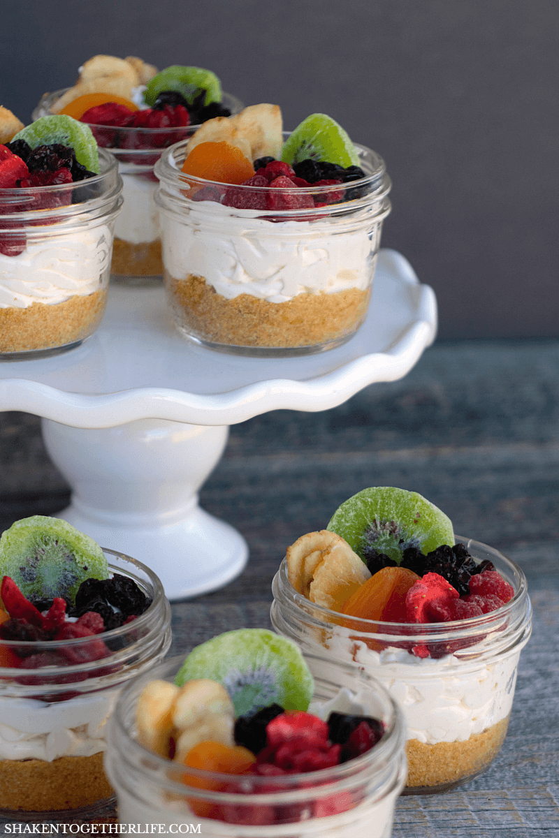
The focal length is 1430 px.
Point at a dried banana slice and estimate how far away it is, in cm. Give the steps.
Location: (325, 569)
Endpoints: (293, 544), (354, 591)
Apparent size = √((354 - 293)² + (591 - 544)²) = 77 px
Actual size ≈ 2.5 cm
Depth = focal length × actual size / apparent size = 1430 × 2.5 / 77 = 46.4 cm
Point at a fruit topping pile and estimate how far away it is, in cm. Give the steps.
Location: (253, 730)
Endpoints: (144, 688), (358, 755)
Apparent size = √((358 - 144)² + (755 - 688)²) = 224 px
Actual size ≈ 6.1 cm
Depth = focal length × actual size / apparent size = 1430 × 6.1 / 224 = 38.9 cm
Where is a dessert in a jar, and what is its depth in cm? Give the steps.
Location: (415, 623)
Endpoints: (337, 512), (498, 751)
Apparent size = √((498 - 337)² + (751 - 512)²) = 288 px
Actual size ≈ 9.2 cm
Depth = focal length × actual size / apparent size = 1430 × 9.2 / 288 = 45.7 cm
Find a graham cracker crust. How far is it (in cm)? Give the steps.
Location: (264, 315)
Endpoints: (173, 310), (361, 320)
Apparent size = √((361 - 173)² + (320 - 310)²) = 188 px
Actual size ≈ 6.6 cm
Depth = focal length × actual size / apparent size = 1430 × 6.6 / 188 = 50.2 cm
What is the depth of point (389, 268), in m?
0.608
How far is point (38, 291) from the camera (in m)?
0.478
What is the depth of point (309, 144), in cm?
51.2
